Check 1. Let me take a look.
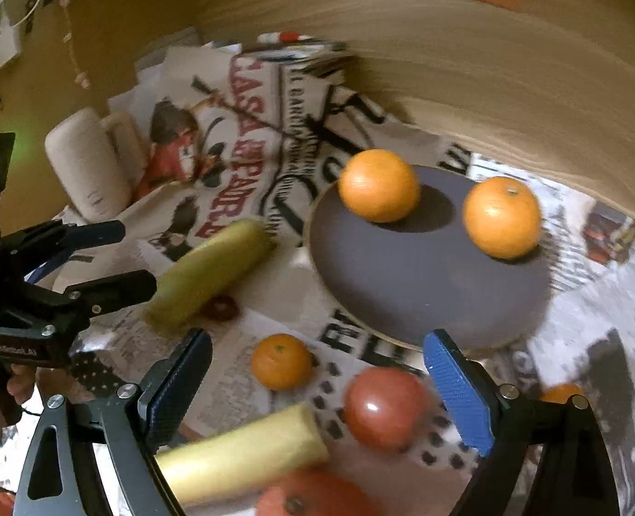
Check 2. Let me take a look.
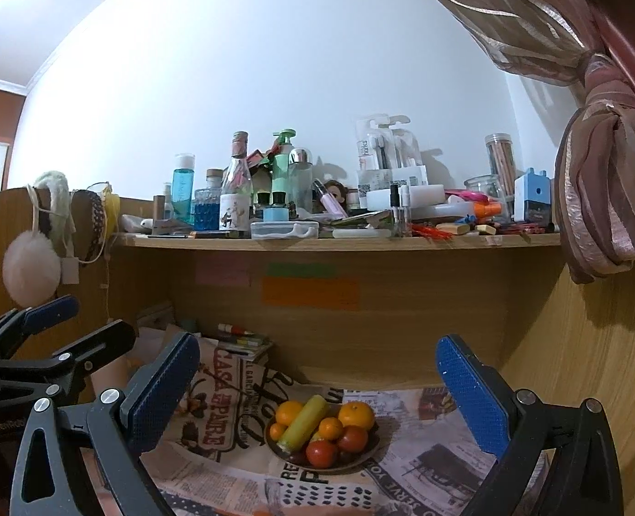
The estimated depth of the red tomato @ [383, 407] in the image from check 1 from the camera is 110 millimeters.
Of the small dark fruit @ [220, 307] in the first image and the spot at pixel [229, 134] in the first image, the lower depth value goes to the small dark fruit @ [220, 307] in the first image.
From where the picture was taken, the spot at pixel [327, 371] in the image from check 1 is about 162 millimeters away.
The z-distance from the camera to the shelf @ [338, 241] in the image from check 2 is 336 millimeters.
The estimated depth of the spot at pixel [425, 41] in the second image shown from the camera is 485 millimeters.
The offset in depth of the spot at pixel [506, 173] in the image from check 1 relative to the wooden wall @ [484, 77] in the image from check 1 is 50 millimeters.
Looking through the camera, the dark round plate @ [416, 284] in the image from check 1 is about 189 millimeters away.
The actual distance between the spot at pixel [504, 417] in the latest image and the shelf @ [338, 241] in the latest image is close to 284 millimeters.
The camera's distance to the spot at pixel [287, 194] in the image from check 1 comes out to 265 millimeters.
